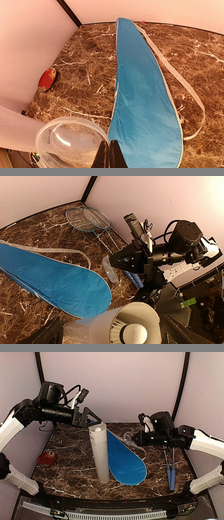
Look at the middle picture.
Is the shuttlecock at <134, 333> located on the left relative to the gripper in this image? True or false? False.
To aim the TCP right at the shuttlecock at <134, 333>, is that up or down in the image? Down.
